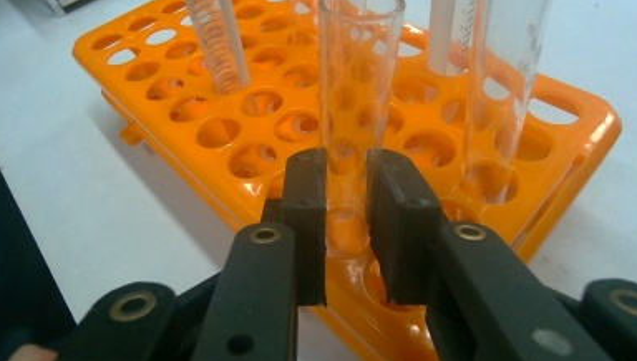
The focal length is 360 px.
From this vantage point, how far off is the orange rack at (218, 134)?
It's roughly 148 millimeters from the lens.
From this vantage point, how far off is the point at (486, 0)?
It's roughly 81 millimeters from the lens.
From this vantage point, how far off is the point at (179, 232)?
It's roughly 175 millimeters from the lens.
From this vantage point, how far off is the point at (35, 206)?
It's roughly 197 millimeters from the lens.
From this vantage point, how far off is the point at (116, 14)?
It's roughly 326 millimeters from the lens.
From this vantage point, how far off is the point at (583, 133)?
It's roughly 123 millimeters from the lens.
